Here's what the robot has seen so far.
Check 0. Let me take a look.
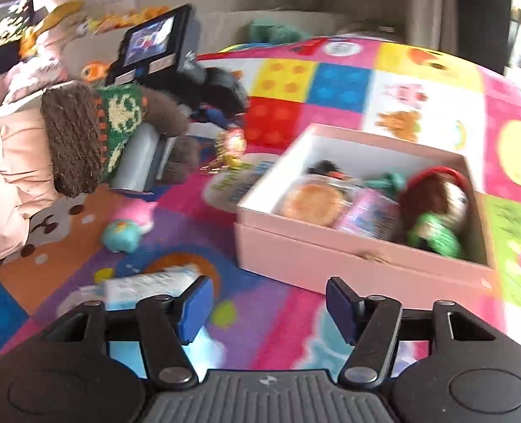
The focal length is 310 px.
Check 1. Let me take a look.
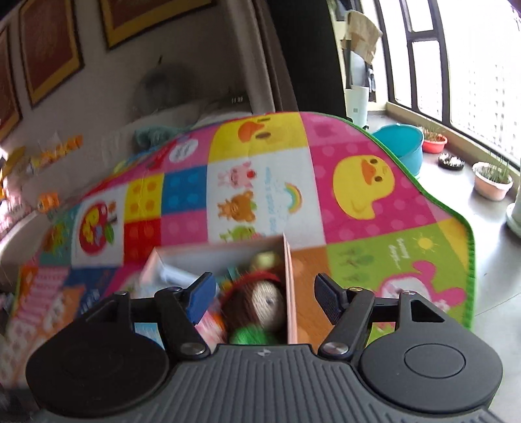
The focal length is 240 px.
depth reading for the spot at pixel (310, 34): 0.702 meters
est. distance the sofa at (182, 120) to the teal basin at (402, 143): 0.994 meters
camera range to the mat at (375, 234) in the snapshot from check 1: 0.353 meters
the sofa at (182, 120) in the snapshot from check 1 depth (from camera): 0.982 meters
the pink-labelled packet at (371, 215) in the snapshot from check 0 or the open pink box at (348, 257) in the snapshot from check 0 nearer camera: the open pink box
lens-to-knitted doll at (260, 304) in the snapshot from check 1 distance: 0.222 meters
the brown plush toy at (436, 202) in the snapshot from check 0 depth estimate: 0.235 meters
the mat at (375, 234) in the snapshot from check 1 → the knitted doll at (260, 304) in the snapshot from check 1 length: 0.227 meters
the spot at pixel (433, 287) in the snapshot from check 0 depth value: 0.194 meters
